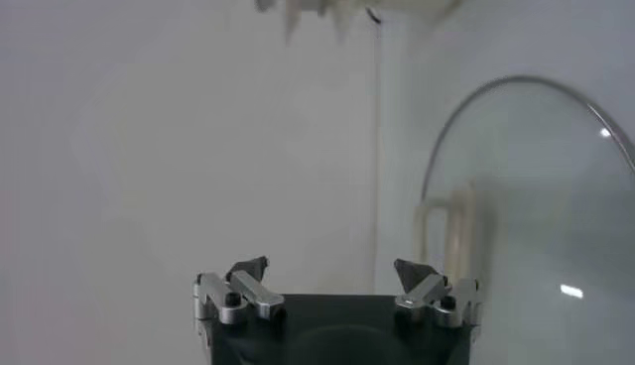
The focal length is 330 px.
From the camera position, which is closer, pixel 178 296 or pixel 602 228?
pixel 602 228

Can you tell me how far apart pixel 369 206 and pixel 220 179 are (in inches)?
12.04

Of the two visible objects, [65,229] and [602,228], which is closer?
[602,228]

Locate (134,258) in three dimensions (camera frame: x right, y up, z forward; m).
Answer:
(-0.367, -0.148, 0.644)

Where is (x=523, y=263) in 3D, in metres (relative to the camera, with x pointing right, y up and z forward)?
(0.163, -0.063, 0.257)

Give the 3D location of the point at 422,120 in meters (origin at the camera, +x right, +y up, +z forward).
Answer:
(0.136, 0.084, 0.431)

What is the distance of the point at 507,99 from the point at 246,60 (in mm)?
522

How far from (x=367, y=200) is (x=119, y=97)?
1.761 feet

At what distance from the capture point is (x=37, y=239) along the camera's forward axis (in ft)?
2.069

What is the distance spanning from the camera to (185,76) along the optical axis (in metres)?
0.649

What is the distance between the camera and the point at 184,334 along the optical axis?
64.9 centimetres

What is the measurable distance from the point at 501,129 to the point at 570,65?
0.074 metres

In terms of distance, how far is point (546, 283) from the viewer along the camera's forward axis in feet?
0.773

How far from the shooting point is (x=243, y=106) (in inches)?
25.81

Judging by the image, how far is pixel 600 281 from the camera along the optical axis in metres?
0.196

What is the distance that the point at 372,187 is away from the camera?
0.670m

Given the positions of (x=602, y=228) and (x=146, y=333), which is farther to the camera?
(x=146, y=333)

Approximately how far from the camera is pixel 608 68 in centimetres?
18.9

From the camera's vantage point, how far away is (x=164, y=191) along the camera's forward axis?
647 mm

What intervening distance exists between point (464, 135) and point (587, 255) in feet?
0.531

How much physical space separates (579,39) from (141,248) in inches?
28.13
